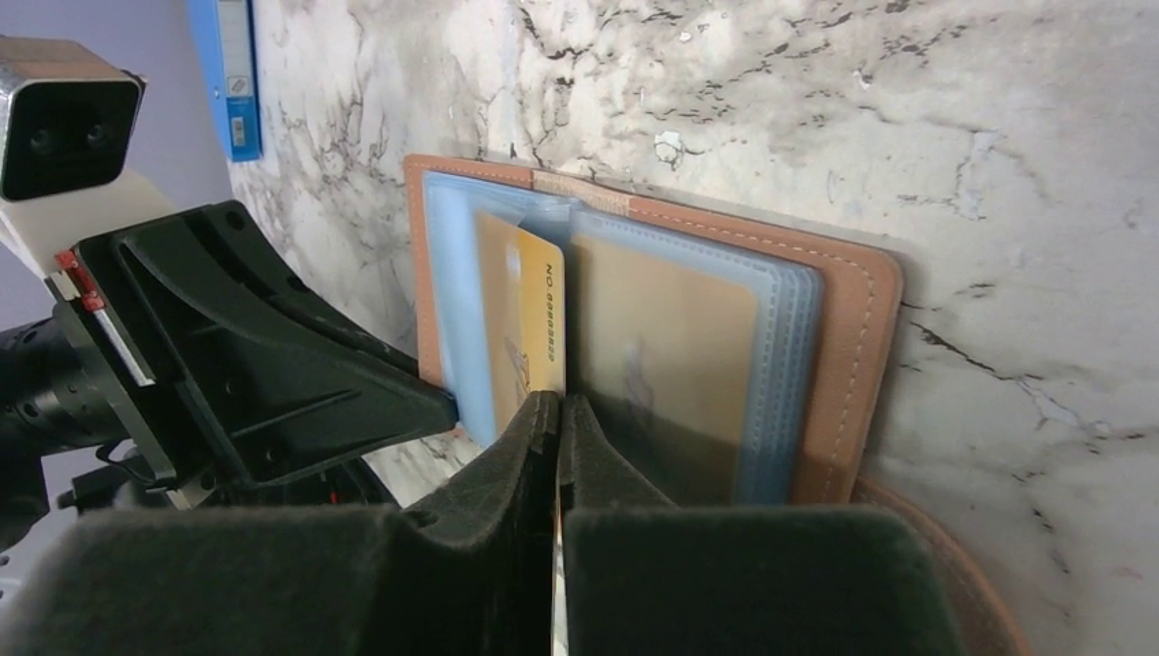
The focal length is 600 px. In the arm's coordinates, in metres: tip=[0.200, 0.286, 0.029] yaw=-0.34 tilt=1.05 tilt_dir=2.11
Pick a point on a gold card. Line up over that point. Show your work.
Gold card: at (524, 321)
Spot straight below the gripper: (613, 391)
Error right in the picture ≈ -0.021 m
Error up in the picture ≈ 0.017 m
Picture right, in the arm's axes = (cos(yaw), sin(yaw)) = (cos(-0.34), sin(-0.34)) = (0.943, -0.333)
Picture up, in the arm's axes = (-sin(yaw), cos(yaw)) = (0.333, 0.943)
Move = error right × picture right + error up × picture up = -0.021 × (0.943, -0.333) + 0.017 × (0.333, 0.943) = (-0.014, 0.023) m
Target = tip + move = (0.200, 0.286) + (-0.014, 0.023) = (0.186, 0.309) m
Length of the move = √((-0.014)² + 0.023²) = 0.027 m
Lined up already (within 0.02 m)? 0.027 ≥ 0.02, so no
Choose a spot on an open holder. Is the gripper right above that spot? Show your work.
Open holder: at (853, 356)
Spot straight below the gripper: (613, 391)
Error right in the picture ≈ 0.066 m
Error up in the picture ≈ 0.029 m
Picture right, in the arm's axes = (cos(yaw), sin(yaw)) = (cos(-0.34), sin(-0.34)) = (0.943, -0.333)
Picture up, in the arm's axes = (-sin(yaw), cos(yaw)) = (0.333, 0.943)
Move = error right × picture right + error up × picture up = 0.066 × (0.943, -0.333) + 0.029 × (0.333, 0.943) = (0.072, 0.005) m
Target = tip + move = (0.200, 0.286) + (0.072, 0.005) = (0.272, 0.291) m
Length of the move = √(0.072² + 0.005²) = 0.072 m
Lined up (within 0.02 m)? 0.072 ≥ 0.02, so no
